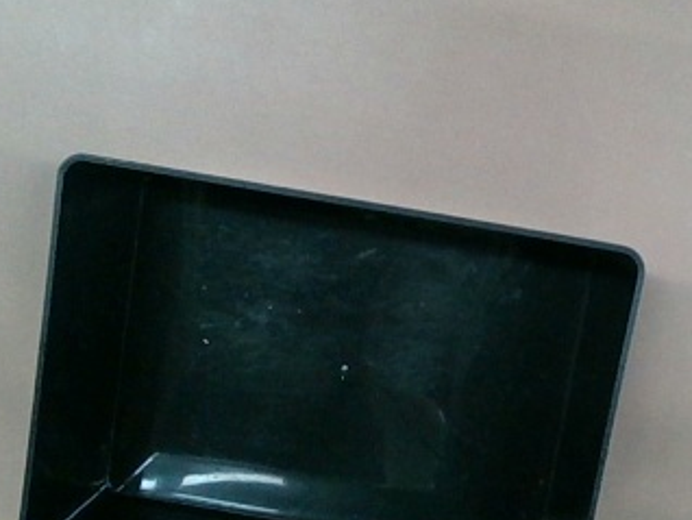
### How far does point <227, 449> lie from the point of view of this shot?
about 59.4cm

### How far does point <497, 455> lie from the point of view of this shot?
about 56.6cm

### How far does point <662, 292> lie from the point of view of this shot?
about 54.0cm

